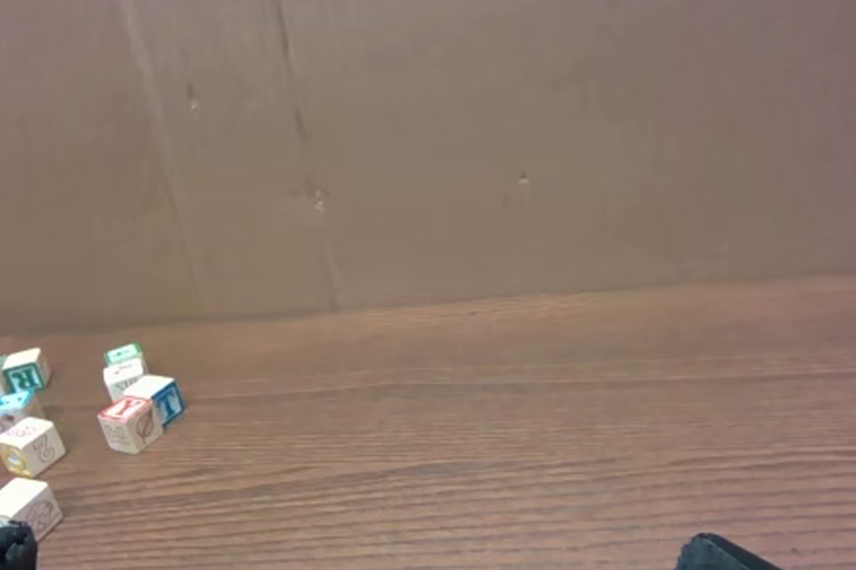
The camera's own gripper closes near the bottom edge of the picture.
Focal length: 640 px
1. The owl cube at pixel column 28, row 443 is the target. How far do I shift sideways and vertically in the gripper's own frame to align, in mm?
left: 249 mm, down: 191 mm
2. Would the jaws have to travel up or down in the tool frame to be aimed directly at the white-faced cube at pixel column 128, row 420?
down
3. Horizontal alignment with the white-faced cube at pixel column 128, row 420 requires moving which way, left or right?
left
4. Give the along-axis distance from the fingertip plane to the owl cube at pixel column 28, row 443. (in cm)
about 30.6 cm
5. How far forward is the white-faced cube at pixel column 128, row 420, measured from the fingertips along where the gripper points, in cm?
about 31.9 cm
